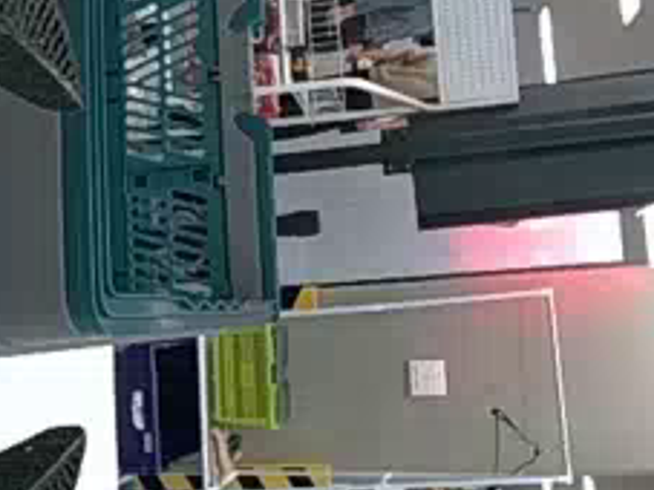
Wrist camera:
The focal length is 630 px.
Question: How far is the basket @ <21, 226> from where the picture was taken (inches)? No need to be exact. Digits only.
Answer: 10

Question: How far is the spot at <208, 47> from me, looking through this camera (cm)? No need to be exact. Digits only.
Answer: 55

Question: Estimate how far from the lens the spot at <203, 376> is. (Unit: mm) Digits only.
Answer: 1941

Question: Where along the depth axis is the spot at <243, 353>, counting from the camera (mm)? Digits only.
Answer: 2005

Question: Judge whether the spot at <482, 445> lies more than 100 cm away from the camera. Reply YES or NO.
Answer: YES.

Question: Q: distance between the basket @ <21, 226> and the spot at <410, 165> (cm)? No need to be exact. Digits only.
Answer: 134

